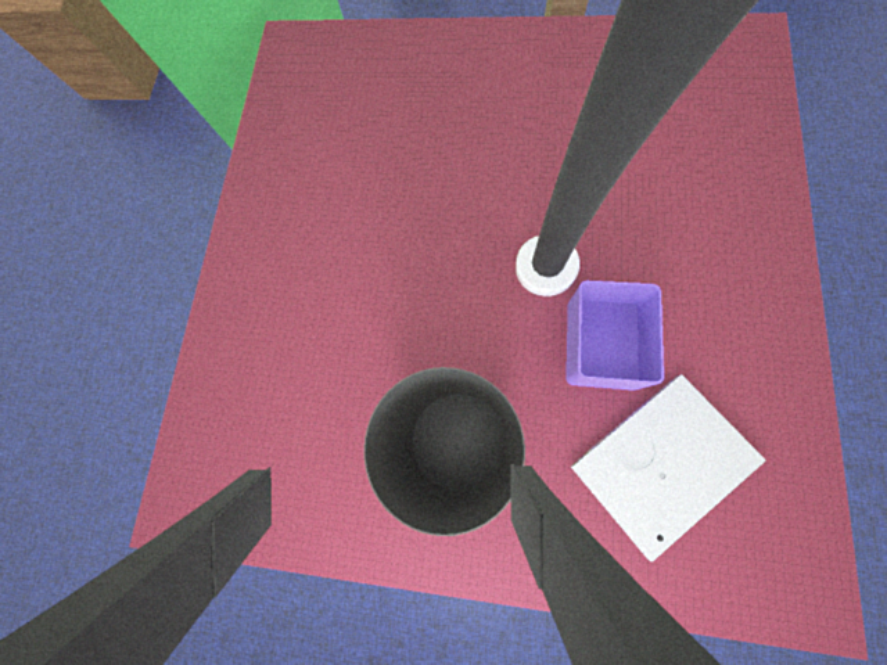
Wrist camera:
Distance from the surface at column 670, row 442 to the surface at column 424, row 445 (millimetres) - 320 mm
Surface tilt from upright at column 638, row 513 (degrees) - 90 degrees
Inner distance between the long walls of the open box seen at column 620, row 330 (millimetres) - 94 mm
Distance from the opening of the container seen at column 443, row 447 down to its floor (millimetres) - 224 mm
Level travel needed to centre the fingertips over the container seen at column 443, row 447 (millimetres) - 9 mm
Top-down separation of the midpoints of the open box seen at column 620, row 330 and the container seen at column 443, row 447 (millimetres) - 246 mm
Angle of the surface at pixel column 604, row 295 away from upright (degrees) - 1 degree
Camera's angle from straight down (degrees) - 15 degrees
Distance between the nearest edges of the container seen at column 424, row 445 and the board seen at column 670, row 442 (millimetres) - 86 mm
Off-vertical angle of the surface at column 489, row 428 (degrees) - 90 degrees
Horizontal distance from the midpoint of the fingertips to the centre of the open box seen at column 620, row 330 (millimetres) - 241 mm
